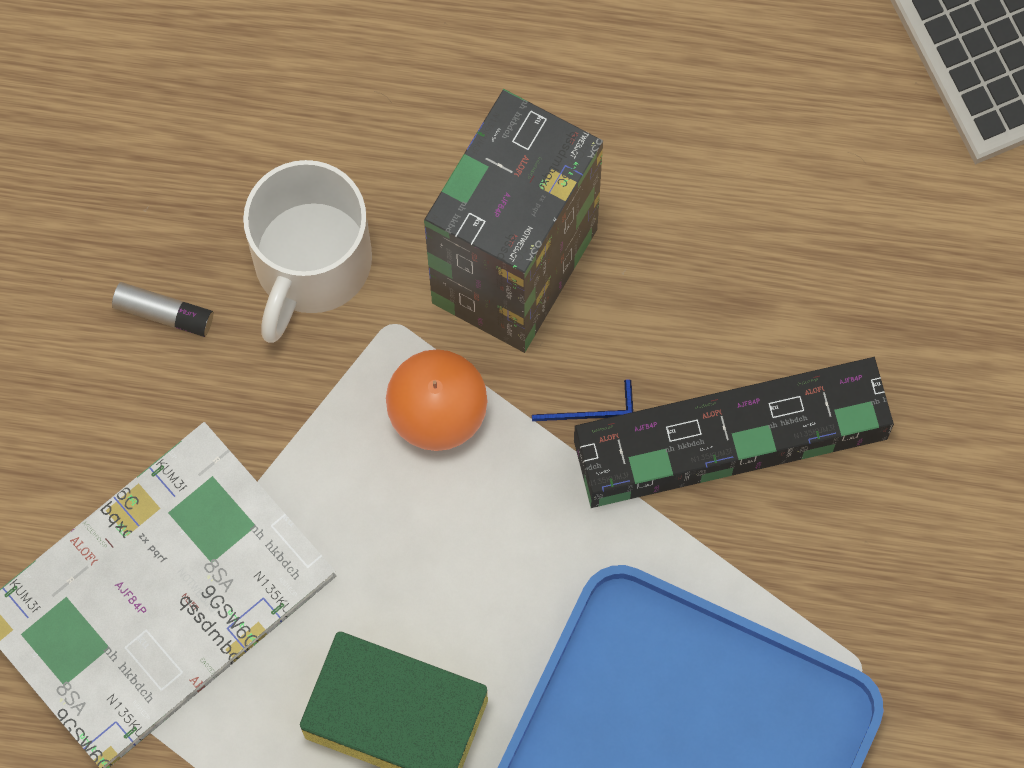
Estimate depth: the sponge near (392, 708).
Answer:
about 1.88 m
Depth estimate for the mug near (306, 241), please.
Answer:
about 2.00 m
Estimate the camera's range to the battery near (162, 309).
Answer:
about 1.98 m
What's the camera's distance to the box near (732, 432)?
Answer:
about 1.93 m
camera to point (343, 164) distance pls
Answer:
about 2.02 m
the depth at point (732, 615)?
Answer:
about 1.92 m
